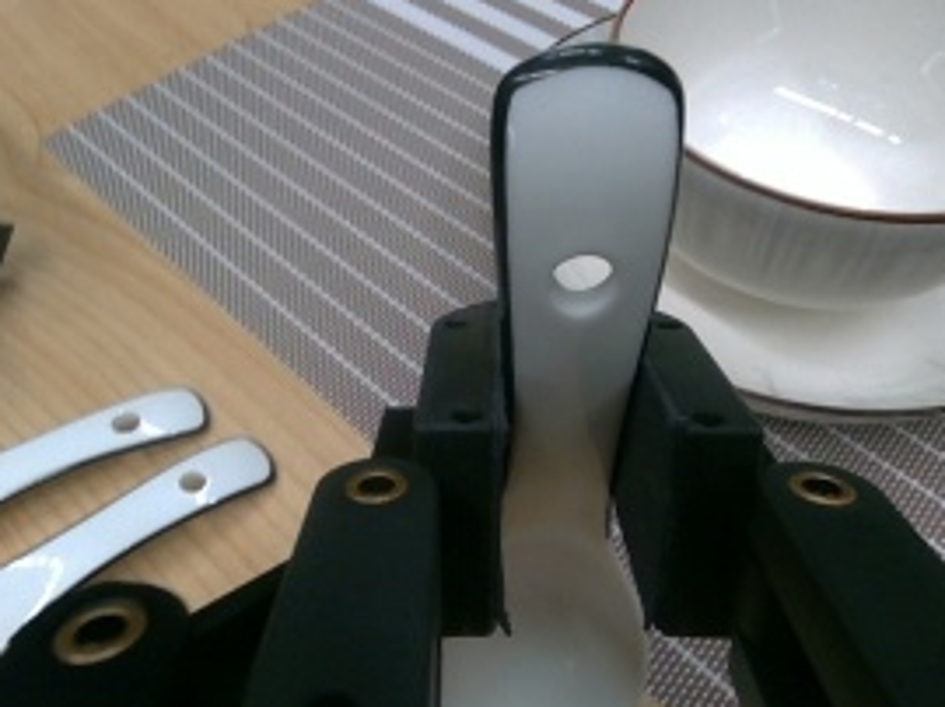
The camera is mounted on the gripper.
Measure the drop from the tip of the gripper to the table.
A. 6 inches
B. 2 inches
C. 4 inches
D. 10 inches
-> C. 4 inches
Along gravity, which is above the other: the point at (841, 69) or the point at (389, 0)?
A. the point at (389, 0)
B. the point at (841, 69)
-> B. the point at (841, 69)
